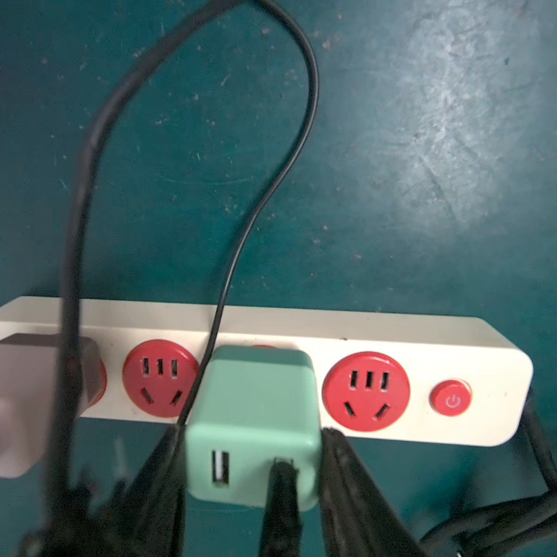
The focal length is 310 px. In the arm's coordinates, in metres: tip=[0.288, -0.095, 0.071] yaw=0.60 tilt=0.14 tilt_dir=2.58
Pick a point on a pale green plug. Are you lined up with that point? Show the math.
Pale green plug: pixel (255, 426)
Spot straight below the gripper: (256, 447)
Error right in the picture ≈ 0.000 m
Error up in the picture ≈ 0.011 m
Picture right, in the arm's axes = (cos(yaw), sin(yaw)) = (cos(0.60), sin(0.60)) = (0.825, 0.565)
Picture up, in the arm's axes = (-sin(yaw), cos(yaw)) = (-0.565, 0.825)
Move = error right · picture right + error up · picture up = 0.000 · (0.825, 0.565) + 0.011 · (-0.565, 0.825) = (-0.006, 0.009) m
New position = tip + move = (0.288, -0.095) + (-0.006, 0.009) = (0.282, -0.086) m
Distance to move = √((-0.006)² + 0.009²) = 0.011 m
Lined up (within 0.02 m)? 0.011 < 0.02, so yes
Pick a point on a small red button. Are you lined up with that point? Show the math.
Small red button: pixel (450, 397)
Spot straight below the gripper: (256, 447)
Error right in the picture ≈ 0.076 m
Error up in the picture ≈ -0.009 m (as if seen from straight overhead; perspective puts the point's pixel above the landing spot)
Picture right, in the arm's axes = (cos(yaw), sin(yaw)) = (cos(0.60), sin(0.60)) = (0.825, 0.565)
Picture up, in the arm's axes = (-sin(yaw), cos(yaw)) = (-0.565, 0.825)
Move = error right · picture right + error up · picture up = 0.076 · (0.825, 0.565) + (-0.009) · (-0.565, 0.825) = (0.068, 0.036) m
New position = tip + move = (0.288, -0.095) + (0.068, 0.036) = (0.356, -0.059) m
Distance to move = √(0.068² + 0.036²) = 0.077 m
Lined up (within 0.02 m)? 0.077 ≥ 0.02, so no
